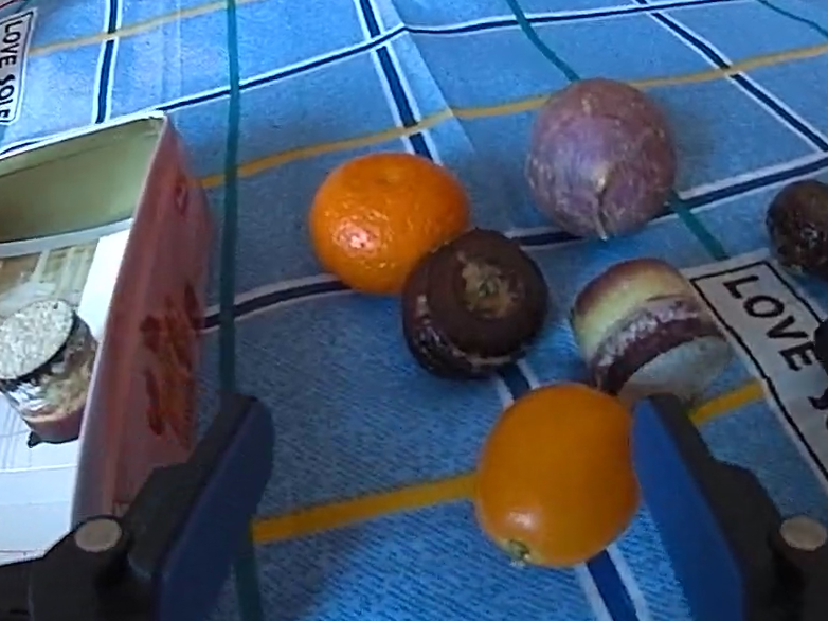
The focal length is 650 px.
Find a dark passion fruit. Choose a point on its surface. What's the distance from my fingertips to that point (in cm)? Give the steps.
Where the fingertips would meet: pixel (448, 406), depth ~ 13.1 cm
Dark passion fruit: pixel (477, 300), depth ~ 16.3 cm
Forward = object depth - fingertip depth = 16.3 - 13.1 = 3.2 cm
Right of the fingertips ~ 0.7 cm
Down from the fingertips ~ -1.9 cm
Straight-line distance = sqrt(forward**2 + right**2 + down**2) = sqrt(3.2**2 + 0.7**2 + (-1.9)**2) = 3.8 cm
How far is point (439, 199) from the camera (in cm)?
18.5
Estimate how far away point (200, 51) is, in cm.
33.4
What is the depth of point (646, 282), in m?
0.148
